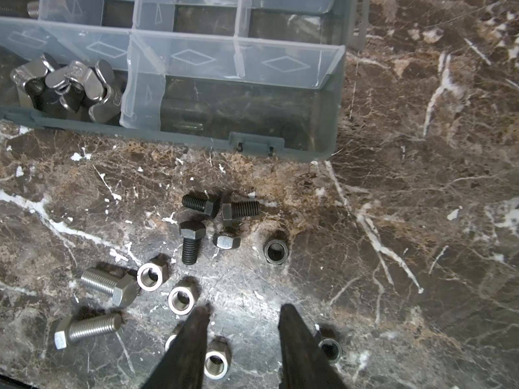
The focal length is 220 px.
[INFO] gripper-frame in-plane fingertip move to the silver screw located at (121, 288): left by 0.104 metres and down by 0.063 metres
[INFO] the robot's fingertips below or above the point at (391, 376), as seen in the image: above
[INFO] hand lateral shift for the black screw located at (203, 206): left by 0.036 metres
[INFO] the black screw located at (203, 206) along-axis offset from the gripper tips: 0.104 metres
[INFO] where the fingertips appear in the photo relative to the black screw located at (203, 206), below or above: below
